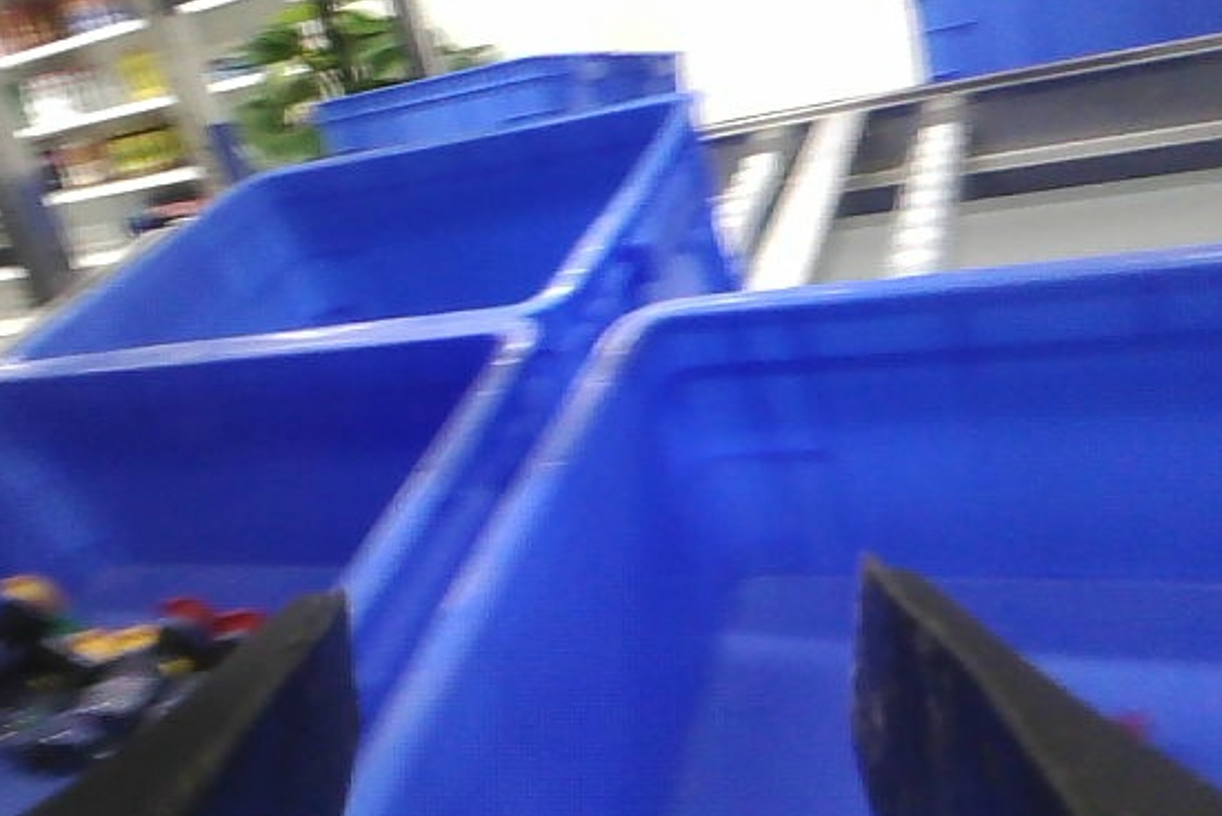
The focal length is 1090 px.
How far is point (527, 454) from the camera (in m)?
0.503
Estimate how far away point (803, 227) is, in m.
0.894
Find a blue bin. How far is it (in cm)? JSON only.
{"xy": [614, 730], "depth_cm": 42.5}
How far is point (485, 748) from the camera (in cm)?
34.6
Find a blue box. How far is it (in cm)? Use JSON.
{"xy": [565, 225], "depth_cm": 86.5}
